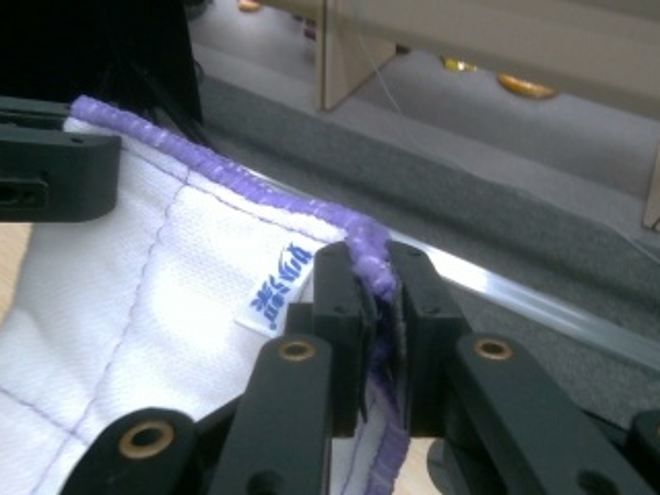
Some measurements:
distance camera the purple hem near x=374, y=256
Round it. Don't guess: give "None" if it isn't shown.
about 0.1 metres
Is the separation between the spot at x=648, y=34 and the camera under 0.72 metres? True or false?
false
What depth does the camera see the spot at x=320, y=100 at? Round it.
about 1.7 metres
